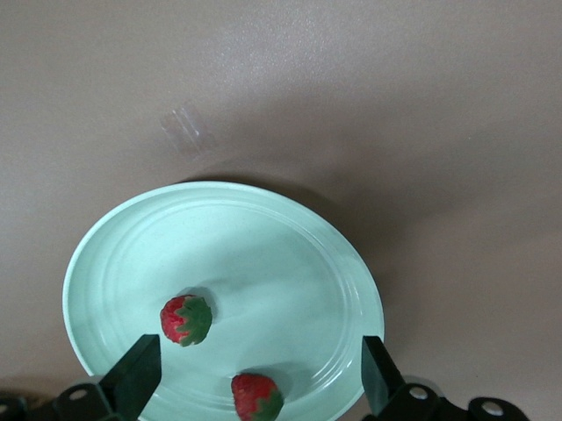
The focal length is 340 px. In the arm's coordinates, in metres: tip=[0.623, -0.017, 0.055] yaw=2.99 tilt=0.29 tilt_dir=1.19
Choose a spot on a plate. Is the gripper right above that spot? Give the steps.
Plate: at (264, 246)
Where the gripper would land: (272, 280)
Gap right in the picture ≈ -0.004 m
Gap up in the picture ≈ 0.025 m
Picture right, in the arm's axes = (cos(yaw), sin(yaw)) = (cos(2.99), sin(2.99)) = (-0.989, 0.151)
Picture up, in the arm's axes = (-sin(yaw), cos(yaw)) = (-0.151, -0.989)
Move = gap right · picture right + gap up · picture up = -0.004 · (-0.989, 0.151) + 0.025 · (-0.151, -0.989) = (0.000, -0.025) m
New position = tip + move = (0.623, -0.017) + (0.000, -0.025) = (0.623, -0.042) m
Distance to move = √(0.000² + (-0.025)²) = 0.025 m
Lined up (within 0.02 m)? 0.025 ≥ 0.02, so no
